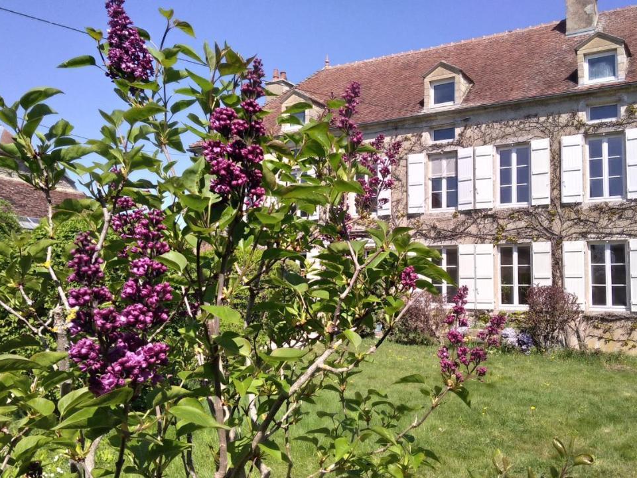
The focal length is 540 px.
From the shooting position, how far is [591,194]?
12.8 meters

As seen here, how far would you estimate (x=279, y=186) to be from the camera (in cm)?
143

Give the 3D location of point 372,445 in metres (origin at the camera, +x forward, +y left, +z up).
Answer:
(5.04, -0.51, -1.94)

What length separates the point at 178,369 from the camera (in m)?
2.52

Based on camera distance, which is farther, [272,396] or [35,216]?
[35,216]

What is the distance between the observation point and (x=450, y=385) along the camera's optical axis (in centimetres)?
213

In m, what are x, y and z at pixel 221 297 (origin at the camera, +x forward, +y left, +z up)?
(1.56, 0.28, -0.17)

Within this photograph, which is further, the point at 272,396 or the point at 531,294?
the point at 531,294

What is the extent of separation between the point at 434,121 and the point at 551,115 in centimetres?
310

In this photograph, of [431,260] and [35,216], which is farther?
[35,216]

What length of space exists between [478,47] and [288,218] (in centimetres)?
1696

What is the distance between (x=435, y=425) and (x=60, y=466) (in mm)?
3933

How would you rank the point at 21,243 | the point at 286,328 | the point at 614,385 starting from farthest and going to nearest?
the point at 614,385 → the point at 286,328 → the point at 21,243

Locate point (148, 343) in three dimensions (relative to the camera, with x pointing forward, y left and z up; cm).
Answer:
(130, 40, -25)

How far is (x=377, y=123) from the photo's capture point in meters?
15.5

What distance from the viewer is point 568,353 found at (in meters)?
11.6

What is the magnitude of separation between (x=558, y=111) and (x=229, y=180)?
13.7 m

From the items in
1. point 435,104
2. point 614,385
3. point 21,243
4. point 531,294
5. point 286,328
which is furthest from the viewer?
point 435,104

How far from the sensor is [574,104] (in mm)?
12971

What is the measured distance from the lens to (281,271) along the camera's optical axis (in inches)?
90.8

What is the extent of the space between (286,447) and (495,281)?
12.4 m

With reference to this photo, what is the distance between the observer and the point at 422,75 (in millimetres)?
15448

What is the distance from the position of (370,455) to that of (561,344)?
11964mm
